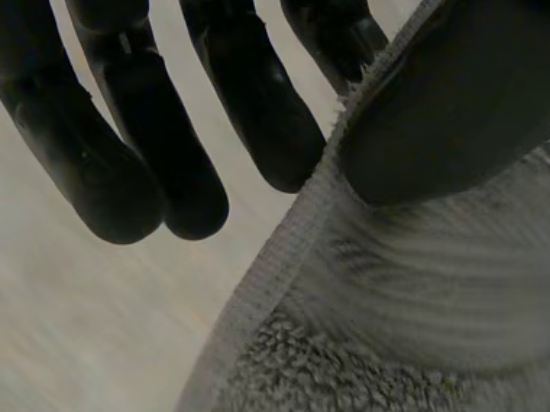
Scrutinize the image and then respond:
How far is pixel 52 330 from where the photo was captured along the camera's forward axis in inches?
21.35

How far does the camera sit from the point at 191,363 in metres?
0.567

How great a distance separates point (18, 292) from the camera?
53.7cm

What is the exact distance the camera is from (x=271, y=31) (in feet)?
1.898

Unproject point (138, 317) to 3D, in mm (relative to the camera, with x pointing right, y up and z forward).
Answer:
(-135, -110, 557)

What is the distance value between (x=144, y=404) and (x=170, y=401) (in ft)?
0.085

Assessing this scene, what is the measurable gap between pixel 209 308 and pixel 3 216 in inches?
8.40

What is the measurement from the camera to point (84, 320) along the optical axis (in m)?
0.548

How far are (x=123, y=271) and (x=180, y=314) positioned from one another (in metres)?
0.070

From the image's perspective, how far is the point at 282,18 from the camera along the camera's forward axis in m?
0.577

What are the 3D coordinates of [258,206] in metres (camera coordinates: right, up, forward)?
(-0.017, -0.001, 0.578)

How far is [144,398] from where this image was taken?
0.558m

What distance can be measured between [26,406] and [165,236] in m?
0.212

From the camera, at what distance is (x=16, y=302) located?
1.760 ft
